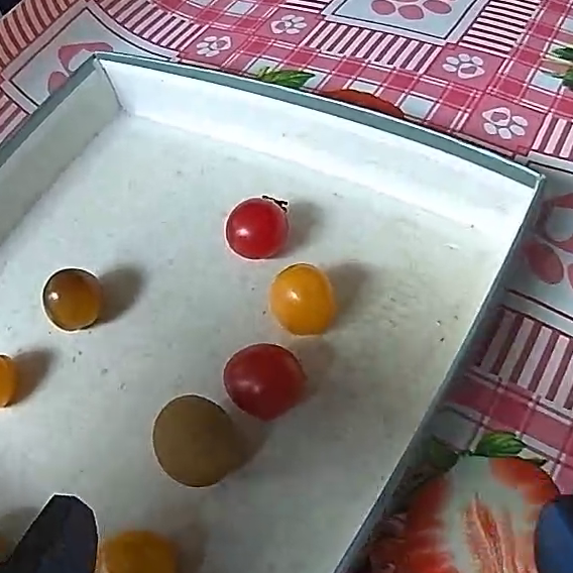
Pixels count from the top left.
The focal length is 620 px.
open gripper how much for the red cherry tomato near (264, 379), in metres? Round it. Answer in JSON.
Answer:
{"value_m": 0.02}
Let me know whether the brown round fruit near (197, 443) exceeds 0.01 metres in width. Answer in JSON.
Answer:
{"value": true}
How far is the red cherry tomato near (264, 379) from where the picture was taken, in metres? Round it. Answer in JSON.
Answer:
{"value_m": 0.18}
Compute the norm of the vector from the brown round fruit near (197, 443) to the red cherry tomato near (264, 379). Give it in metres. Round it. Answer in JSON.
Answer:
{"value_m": 0.03}
